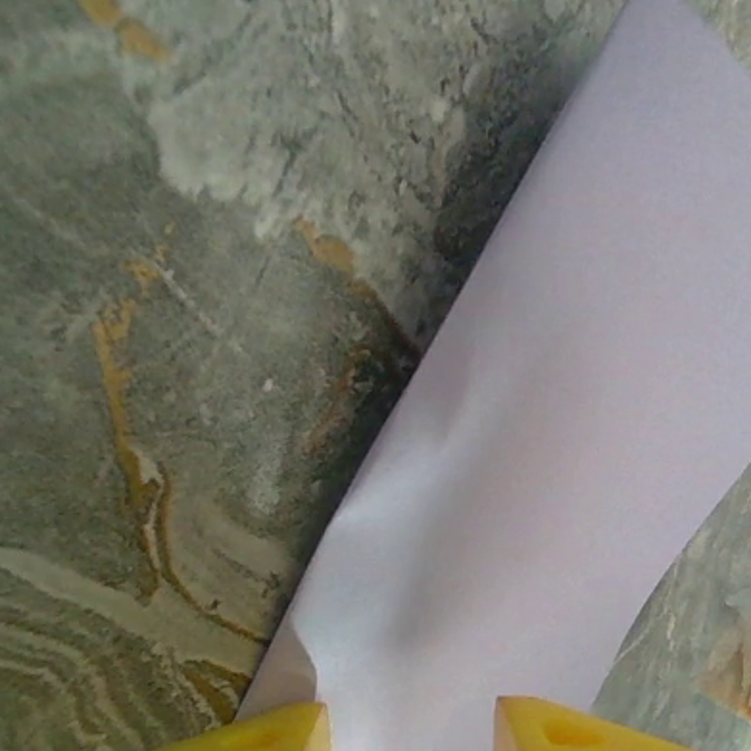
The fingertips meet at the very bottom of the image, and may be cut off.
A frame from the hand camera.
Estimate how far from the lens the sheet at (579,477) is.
Estimated at 109 millimetres.
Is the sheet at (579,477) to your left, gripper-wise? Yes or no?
no
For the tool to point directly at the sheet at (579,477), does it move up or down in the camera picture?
Go up to aim at the sheet at (579,477).
